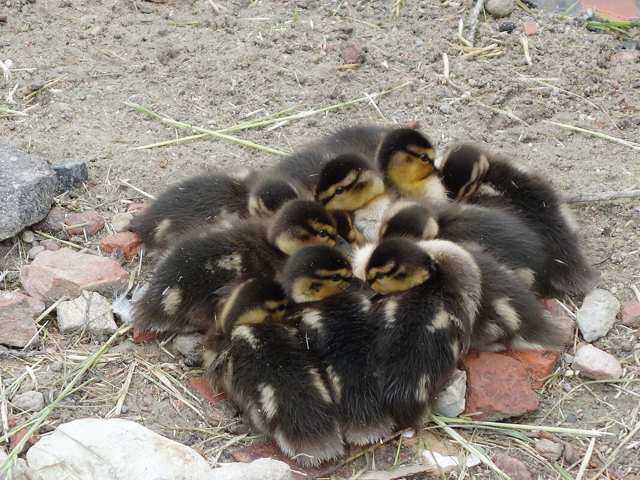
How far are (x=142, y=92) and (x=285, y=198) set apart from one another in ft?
5.89

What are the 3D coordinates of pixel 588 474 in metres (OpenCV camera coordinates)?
(0.91, 0.80, 2.54)

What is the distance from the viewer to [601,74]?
4668 mm

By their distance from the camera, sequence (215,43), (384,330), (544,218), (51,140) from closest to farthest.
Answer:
(384,330)
(544,218)
(51,140)
(215,43)

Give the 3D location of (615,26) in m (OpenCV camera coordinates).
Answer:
(2.01, -1.45, 5.08)

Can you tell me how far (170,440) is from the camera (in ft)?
7.90

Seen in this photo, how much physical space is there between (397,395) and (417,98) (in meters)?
2.44

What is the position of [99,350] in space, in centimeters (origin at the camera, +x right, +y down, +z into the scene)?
(-86, 43, 288)

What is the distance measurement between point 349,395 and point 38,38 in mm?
3418

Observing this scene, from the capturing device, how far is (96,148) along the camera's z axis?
401 centimetres

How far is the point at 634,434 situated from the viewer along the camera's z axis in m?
2.66

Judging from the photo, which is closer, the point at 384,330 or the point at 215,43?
the point at 384,330

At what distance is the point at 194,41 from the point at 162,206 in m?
1.85

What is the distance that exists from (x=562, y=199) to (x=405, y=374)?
1.35 m

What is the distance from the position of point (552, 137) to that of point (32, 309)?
2.91 m

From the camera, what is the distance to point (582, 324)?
10.1 ft

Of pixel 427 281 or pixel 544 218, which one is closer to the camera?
pixel 427 281

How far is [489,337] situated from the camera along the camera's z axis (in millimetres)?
2804

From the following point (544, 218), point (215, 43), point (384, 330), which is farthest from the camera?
point (215, 43)

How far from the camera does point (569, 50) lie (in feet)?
15.8

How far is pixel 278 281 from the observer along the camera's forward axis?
280 centimetres

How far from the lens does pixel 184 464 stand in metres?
2.30

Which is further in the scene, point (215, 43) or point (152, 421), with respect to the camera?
point (215, 43)
